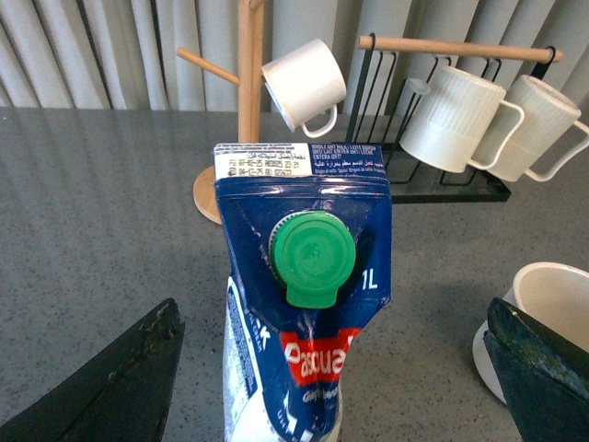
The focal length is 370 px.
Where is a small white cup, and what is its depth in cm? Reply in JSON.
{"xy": [451, 120], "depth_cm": 39.0}
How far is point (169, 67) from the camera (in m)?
0.55
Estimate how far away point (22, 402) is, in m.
0.25
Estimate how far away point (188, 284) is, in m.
0.34
